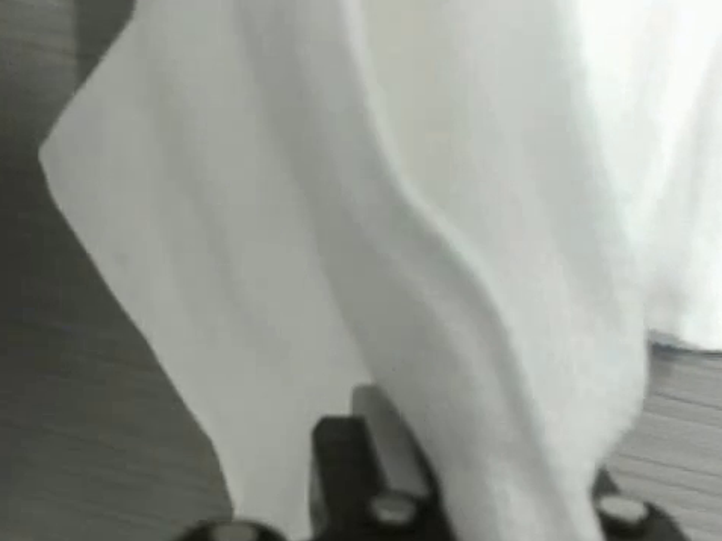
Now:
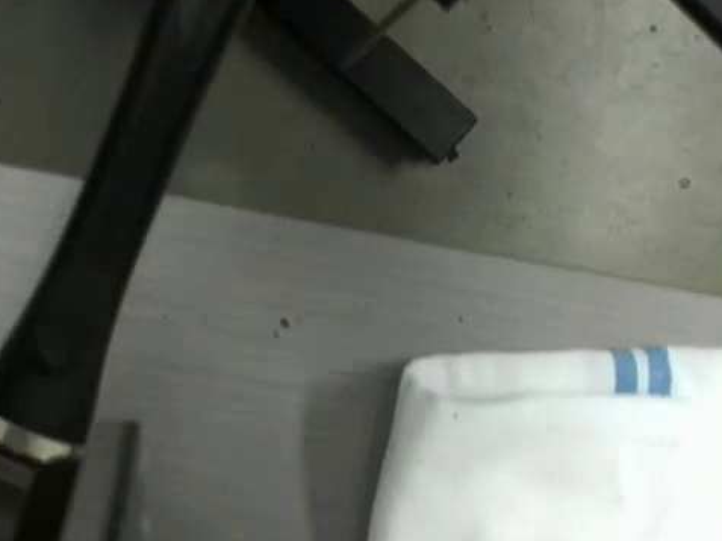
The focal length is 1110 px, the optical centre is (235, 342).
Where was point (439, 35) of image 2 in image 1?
out of view
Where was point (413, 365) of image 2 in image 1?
out of view
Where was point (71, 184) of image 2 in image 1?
out of view
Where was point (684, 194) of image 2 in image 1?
out of view
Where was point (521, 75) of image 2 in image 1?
out of view
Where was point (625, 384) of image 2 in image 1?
out of view
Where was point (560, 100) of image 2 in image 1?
out of view
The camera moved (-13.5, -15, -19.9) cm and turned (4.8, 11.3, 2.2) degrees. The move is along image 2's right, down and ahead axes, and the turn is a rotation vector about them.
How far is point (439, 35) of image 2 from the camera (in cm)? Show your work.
Match in image 1: out of view, so can't triangulate
Depth: about 119.9 cm
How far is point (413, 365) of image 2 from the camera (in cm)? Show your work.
Match in image 1: out of view, so can't triangulate
Depth: about 44.7 cm
